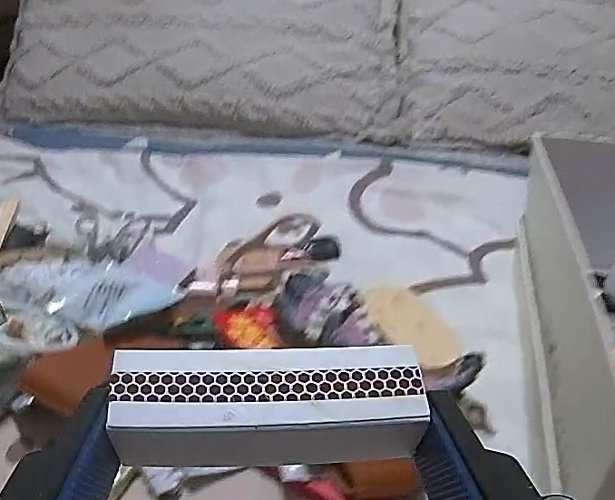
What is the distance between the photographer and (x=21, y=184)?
23.67 inches

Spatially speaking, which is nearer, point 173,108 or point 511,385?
point 511,385

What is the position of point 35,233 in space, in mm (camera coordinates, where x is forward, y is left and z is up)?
(489, 257, 16)

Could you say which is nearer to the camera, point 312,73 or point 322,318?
point 322,318

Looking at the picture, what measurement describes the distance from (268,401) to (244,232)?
412 mm

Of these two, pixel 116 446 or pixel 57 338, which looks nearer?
pixel 116 446

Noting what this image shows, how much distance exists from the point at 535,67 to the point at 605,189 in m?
0.395

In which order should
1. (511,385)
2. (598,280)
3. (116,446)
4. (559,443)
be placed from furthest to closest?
1. (598,280)
2. (511,385)
3. (559,443)
4. (116,446)

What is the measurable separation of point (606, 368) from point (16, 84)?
928mm

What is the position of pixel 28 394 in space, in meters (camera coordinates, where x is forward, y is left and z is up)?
(0.282, 0.157, -0.082)

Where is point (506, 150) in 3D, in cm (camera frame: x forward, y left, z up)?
(73.2, -27.5, 13.7)

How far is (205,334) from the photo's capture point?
1.202ft

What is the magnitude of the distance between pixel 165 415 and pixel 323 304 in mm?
268

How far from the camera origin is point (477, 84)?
75.4 cm

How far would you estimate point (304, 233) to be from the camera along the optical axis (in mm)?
502

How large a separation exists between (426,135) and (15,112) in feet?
2.149

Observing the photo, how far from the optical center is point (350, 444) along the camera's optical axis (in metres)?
0.109

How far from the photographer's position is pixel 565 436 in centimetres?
22.5

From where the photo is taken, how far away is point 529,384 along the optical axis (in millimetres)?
327

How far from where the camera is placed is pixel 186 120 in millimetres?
795

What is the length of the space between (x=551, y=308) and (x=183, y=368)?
0.810 feet

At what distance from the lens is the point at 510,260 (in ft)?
1.547

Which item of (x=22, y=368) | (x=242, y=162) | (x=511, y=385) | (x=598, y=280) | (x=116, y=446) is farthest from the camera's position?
(x=242, y=162)
